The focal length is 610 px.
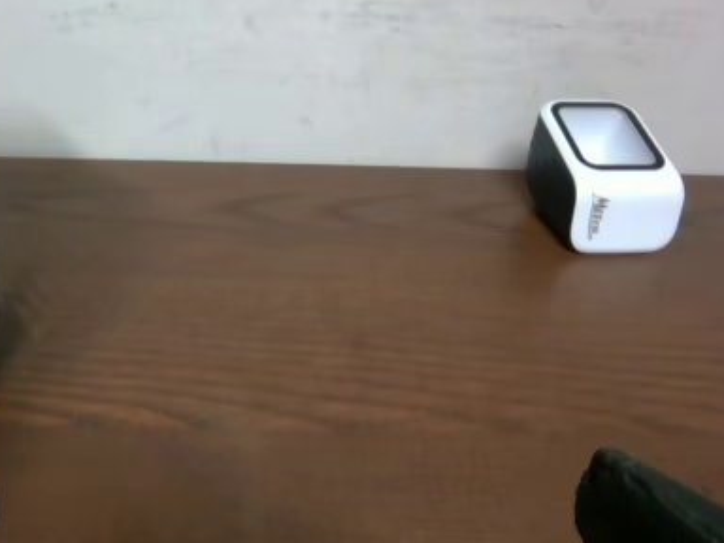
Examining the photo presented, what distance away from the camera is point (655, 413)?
35.9 centimetres

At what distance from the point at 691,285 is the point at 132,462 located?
40.5cm

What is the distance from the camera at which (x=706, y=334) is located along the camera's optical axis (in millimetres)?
426

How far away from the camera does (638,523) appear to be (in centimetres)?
8.6

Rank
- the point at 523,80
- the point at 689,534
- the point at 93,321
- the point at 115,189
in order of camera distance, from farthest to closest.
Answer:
the point at 523,80 > the point at 115,189 > the point at 93,321 > the point at 689,534

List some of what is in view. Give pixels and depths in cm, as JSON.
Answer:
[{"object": "scanner", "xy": [604, 217], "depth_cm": 48.4}]

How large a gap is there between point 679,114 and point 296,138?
1.198 ft

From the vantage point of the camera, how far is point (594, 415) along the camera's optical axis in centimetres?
35.2

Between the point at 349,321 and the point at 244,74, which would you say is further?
the point at 244,74

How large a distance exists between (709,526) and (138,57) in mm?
555

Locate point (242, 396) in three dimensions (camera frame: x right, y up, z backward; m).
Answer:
(-0.067, -0.069, -0.333)

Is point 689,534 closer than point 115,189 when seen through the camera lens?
Yes

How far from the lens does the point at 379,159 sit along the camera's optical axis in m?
0.605

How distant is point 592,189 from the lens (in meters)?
0.473

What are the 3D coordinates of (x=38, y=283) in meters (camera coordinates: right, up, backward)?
(-0.224, -0.009, -0.398)

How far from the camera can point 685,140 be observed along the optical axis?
636 mm

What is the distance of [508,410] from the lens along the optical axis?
1.143 feet

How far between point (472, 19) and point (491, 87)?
0.065m
